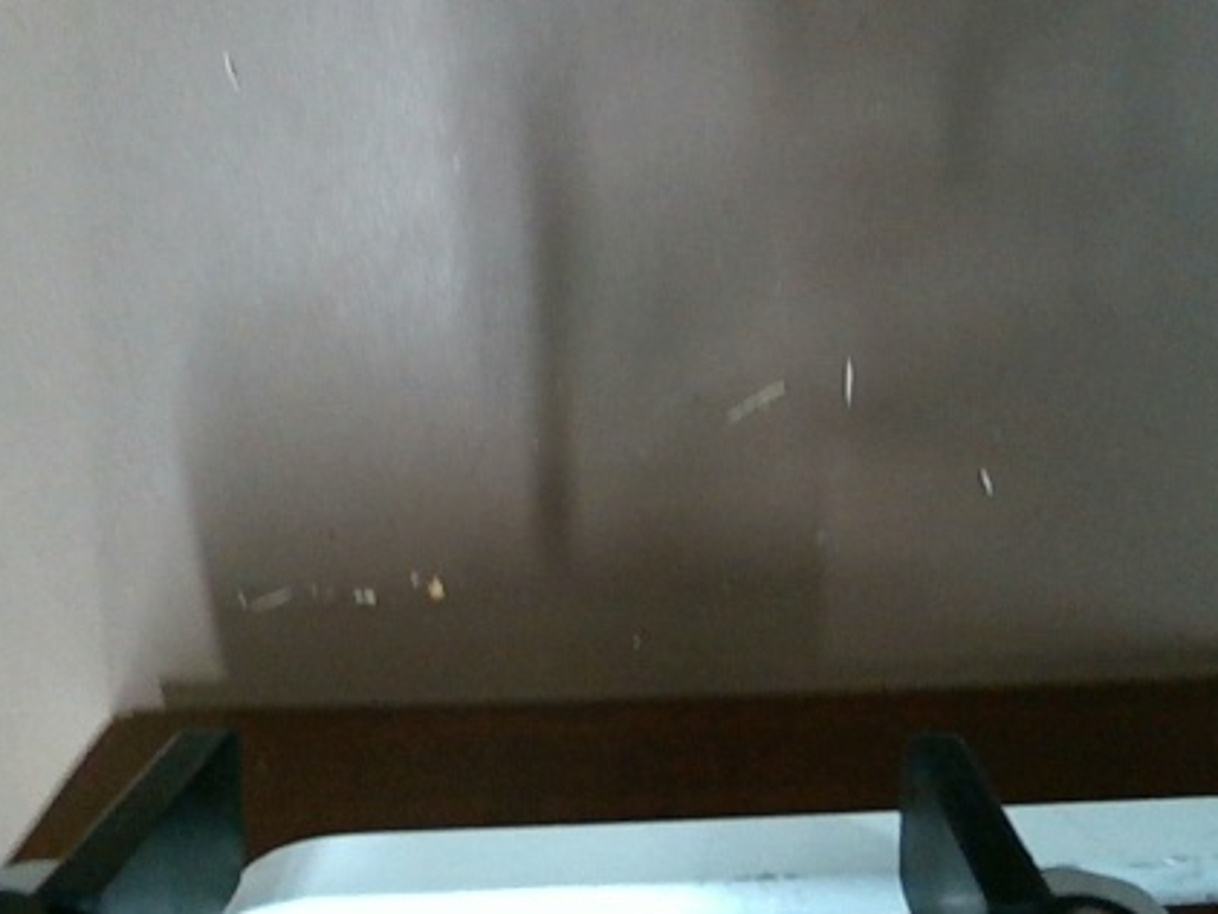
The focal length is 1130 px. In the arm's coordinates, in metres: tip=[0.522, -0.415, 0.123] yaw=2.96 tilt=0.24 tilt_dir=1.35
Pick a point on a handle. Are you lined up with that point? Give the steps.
Handle: at (776, 874)
Where the gripper would land: (602, 418)
Offset right in the image ~ 0.030 m
Offset up in the image ~ -0.012 m
Image right, in the arm's axes = (cos(yaw), sin(yaw)) = (cos(2.96), sin(2.96)) = (-0.984, 0.181)
Image up, in the arm's axes = (-sin(yaw), cos(yaw)) = (-0.181, -0.984)
Move = offset right * image right + offset up * image up = 0.030 * (-0.984, 0.181) + (-0.012) * (-0.181, -0.984) = (-0.027, 0.017) m
New position = tip + move = (0.522, -0.415) + (-0.027, 0.017) = (0.495, -0.398) m
Length of the move = sqrt((-0.027)**2 + 0.017**2) = 0.032 m
Lined up (within 0.02 m)? 0.032 >= 0.02, so no
